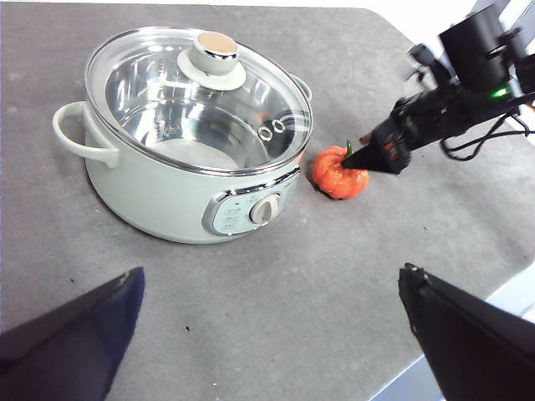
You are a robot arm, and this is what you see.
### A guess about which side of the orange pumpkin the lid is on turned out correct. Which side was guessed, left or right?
left

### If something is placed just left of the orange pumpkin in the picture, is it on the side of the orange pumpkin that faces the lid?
yes

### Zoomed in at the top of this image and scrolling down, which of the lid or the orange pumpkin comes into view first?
the lid

